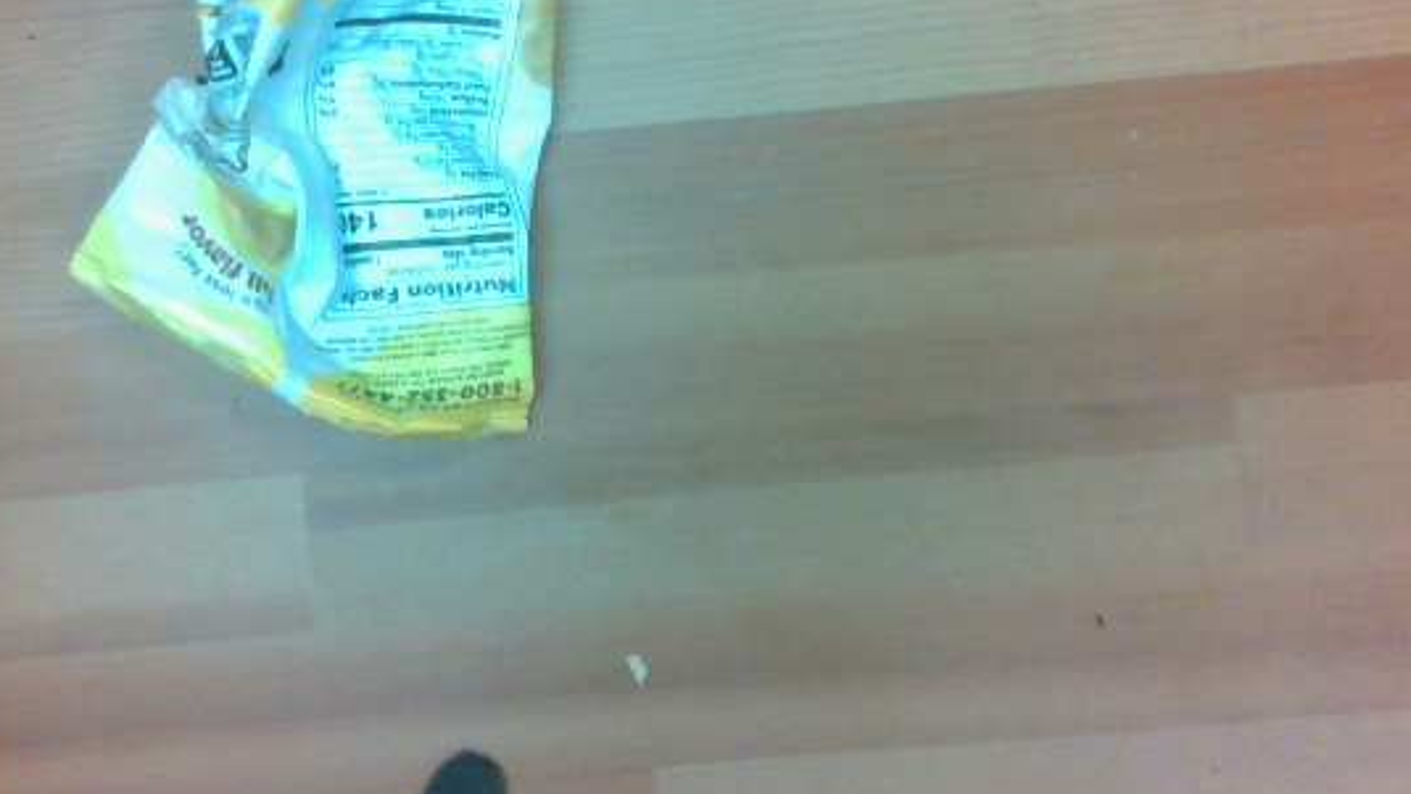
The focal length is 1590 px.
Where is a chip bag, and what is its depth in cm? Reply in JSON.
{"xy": [317, 217], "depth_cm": 38.6}
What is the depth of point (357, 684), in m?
0.42
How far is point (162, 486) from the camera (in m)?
0.42
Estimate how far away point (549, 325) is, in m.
0.42
